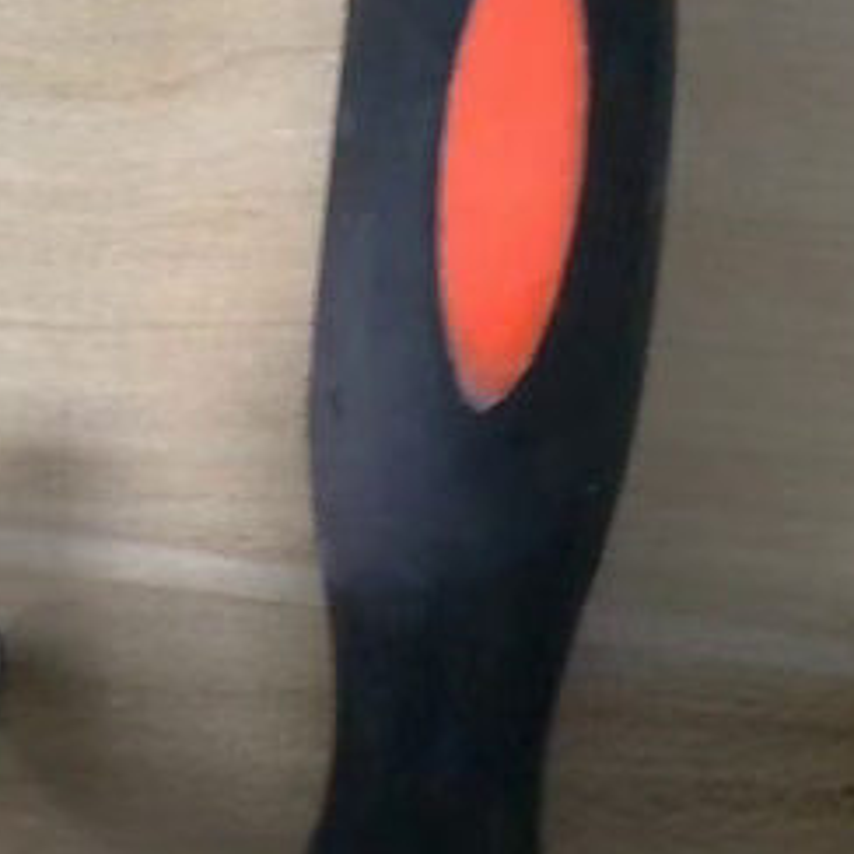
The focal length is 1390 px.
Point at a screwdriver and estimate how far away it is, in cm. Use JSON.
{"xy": [512, 26], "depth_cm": 9.4}
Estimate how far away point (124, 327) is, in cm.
11.4
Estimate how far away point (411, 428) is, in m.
0.10
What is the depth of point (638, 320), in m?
0.10
